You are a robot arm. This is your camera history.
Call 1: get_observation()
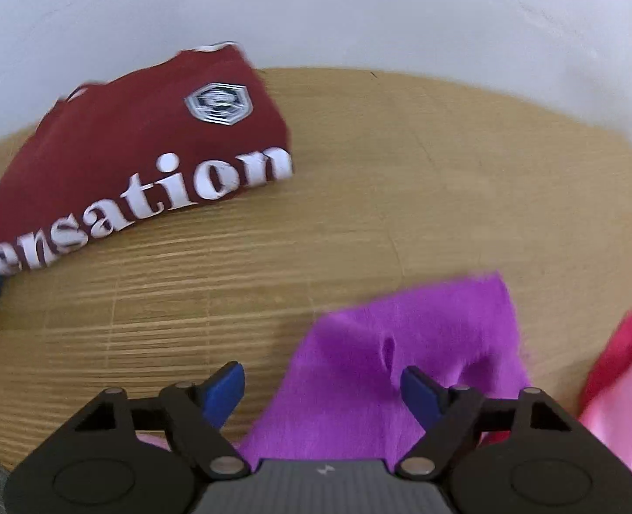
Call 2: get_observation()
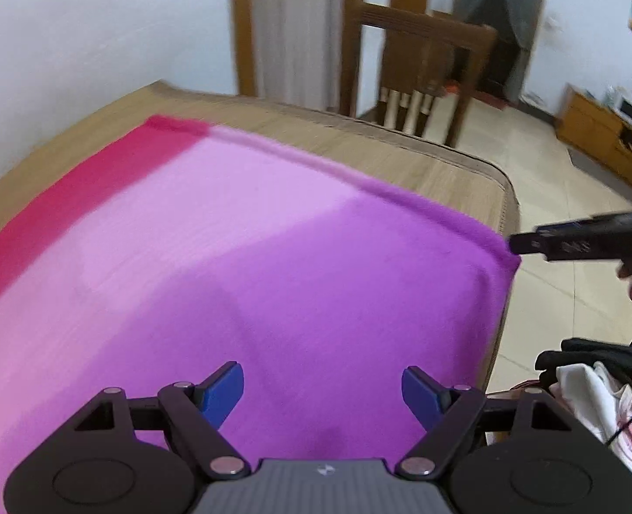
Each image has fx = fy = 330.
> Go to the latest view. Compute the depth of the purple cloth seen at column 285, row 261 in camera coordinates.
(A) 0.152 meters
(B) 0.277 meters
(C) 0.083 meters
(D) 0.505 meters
B
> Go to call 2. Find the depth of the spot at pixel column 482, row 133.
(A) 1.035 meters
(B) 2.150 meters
B
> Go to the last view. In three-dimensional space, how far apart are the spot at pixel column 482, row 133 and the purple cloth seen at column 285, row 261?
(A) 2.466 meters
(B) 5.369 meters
A
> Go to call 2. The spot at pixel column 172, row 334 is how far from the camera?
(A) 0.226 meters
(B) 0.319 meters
A
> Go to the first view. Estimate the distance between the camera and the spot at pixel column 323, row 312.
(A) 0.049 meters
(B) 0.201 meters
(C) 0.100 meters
B
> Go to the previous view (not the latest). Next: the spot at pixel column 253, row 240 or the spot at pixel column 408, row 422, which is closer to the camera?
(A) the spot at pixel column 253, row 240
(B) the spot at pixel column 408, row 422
B
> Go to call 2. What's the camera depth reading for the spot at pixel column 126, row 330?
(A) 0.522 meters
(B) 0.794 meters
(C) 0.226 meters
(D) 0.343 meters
C
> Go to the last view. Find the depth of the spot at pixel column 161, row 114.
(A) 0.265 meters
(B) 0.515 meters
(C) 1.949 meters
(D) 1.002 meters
B
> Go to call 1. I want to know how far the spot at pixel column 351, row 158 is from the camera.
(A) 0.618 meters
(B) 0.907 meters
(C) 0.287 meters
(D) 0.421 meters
C
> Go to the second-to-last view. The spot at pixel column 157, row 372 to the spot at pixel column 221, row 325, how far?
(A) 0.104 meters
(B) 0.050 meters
B
